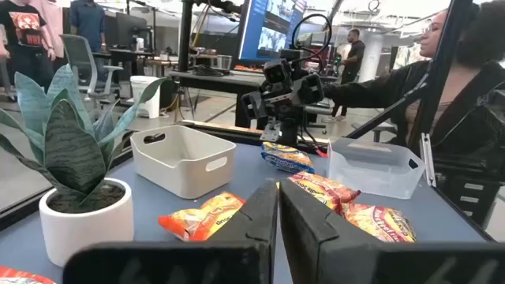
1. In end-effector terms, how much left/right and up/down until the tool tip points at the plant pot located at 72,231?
left 213 mm, then down 132 mm
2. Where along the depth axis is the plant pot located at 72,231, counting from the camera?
282 mm
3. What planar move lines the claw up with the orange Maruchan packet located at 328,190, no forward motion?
right 123 mm, then down 182 mm
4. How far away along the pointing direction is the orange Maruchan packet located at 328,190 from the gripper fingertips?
311 mm
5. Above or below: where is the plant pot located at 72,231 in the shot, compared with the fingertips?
below
